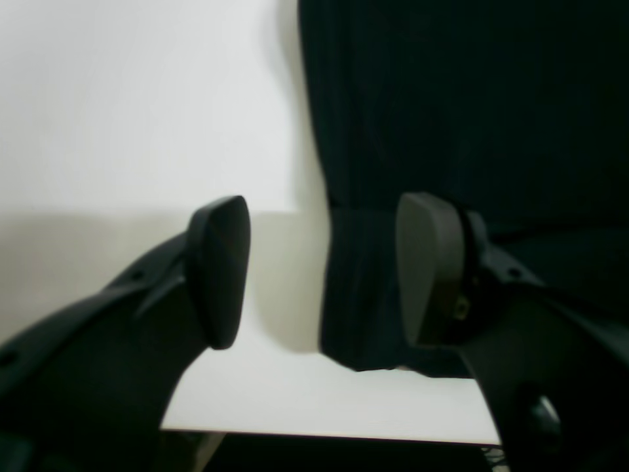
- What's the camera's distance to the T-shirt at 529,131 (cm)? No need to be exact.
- 20 centimetres
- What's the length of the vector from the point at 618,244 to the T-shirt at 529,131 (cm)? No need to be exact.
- 8 centimetres
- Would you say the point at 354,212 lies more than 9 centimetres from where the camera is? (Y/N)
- Y
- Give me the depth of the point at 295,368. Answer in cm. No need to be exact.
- 23 centimetres
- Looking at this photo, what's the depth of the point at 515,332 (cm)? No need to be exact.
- 7 centimetres
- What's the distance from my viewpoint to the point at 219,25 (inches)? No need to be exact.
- 9 inches
